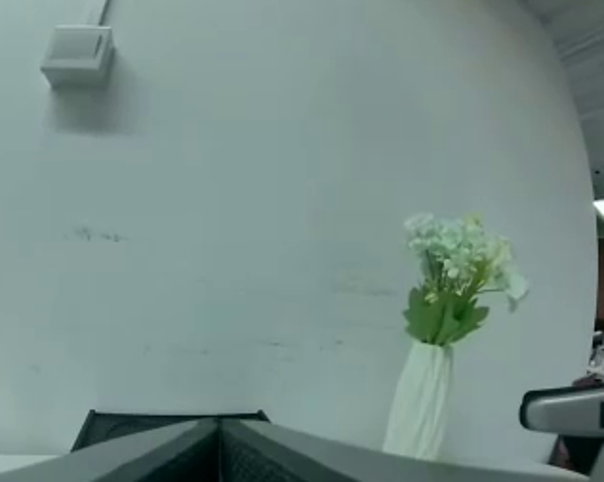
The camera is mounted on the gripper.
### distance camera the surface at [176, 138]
~373 millimetres

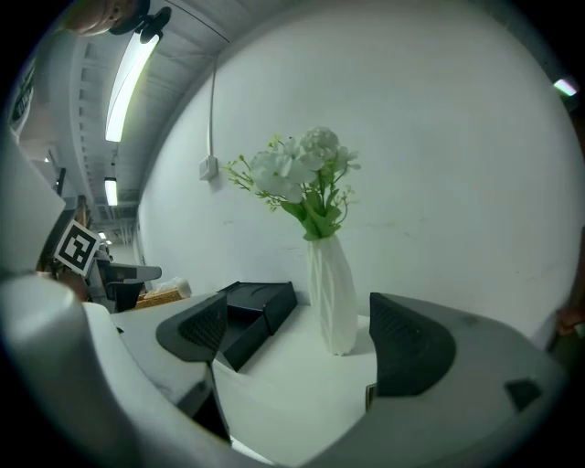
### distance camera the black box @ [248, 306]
~317 millimetres

